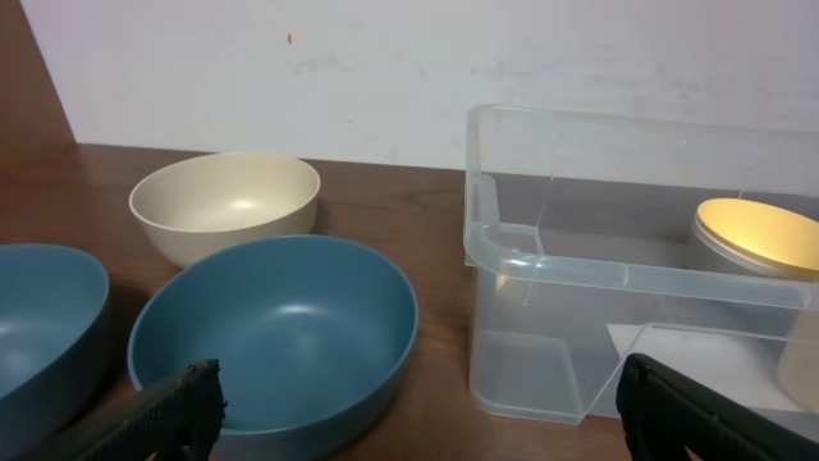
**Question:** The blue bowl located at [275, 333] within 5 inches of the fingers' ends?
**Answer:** No

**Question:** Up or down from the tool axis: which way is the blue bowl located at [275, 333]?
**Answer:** Down

